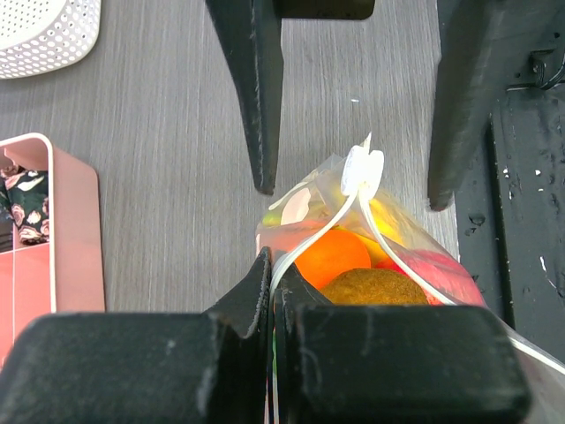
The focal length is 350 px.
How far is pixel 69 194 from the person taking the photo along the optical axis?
37.1 cm

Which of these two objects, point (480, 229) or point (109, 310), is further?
point (109, 310)

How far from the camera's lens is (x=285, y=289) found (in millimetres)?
100

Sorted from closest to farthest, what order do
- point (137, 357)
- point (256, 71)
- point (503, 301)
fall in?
point (137, 357)
point (256, 71)
point (503, 301)

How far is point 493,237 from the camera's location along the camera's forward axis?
34.9cm

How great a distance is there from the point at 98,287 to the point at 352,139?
0.33 metres

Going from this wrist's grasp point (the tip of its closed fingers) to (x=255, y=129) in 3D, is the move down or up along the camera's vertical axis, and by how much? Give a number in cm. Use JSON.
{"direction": "up", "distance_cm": 4.7}

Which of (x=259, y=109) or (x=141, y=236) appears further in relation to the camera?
(x=141, y=236)

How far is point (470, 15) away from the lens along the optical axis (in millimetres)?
99

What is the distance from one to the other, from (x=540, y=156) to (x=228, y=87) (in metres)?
0.35

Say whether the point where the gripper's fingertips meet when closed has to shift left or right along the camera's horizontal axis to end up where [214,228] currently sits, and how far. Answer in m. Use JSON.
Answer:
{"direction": "left", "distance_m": 0.074}

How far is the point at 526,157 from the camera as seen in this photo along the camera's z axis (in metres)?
0.34

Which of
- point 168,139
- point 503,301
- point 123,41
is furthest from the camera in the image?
point 123,41

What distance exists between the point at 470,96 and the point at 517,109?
1.056 ft

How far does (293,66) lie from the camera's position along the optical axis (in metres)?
0.41

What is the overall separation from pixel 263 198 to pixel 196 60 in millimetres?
206

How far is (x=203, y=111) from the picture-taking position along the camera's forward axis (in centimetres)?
42.4

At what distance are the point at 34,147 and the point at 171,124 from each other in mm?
148

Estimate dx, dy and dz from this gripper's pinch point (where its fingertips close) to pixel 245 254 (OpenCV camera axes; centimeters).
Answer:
(-3.8, 2.7, 23.1)

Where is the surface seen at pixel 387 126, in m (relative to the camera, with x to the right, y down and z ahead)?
(0.114, -0.095, 0.377)

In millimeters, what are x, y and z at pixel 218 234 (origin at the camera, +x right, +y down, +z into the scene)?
(-73, 23, 390)

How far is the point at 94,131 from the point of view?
45.0 centimetres

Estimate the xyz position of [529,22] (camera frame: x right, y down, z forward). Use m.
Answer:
(0.063, -0.049, 0.088)

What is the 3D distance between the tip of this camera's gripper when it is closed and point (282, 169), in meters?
0.25

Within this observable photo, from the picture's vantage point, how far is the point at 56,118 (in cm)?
46.7

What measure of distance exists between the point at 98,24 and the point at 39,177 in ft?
0.83
